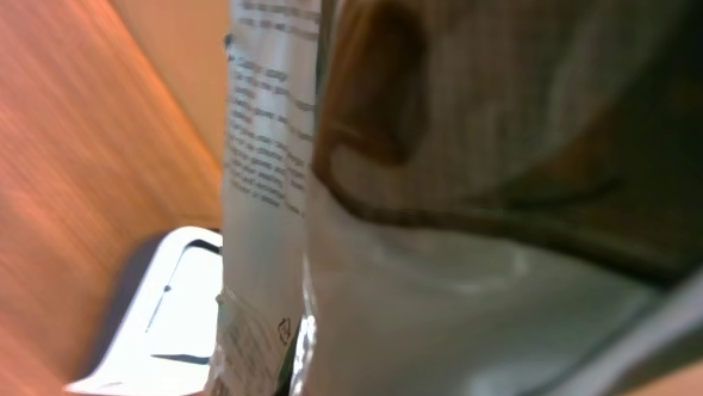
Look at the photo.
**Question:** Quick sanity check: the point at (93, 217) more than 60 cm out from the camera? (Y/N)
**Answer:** N

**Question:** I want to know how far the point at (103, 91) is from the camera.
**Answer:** Its depth is about 33 cm.

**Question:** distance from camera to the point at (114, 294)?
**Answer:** About 31 cm.

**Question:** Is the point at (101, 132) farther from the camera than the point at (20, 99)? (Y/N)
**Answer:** Y

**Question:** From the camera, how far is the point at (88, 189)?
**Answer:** 31 cm, roughly.

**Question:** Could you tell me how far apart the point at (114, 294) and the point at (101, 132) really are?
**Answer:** The distance is about 14 cm.

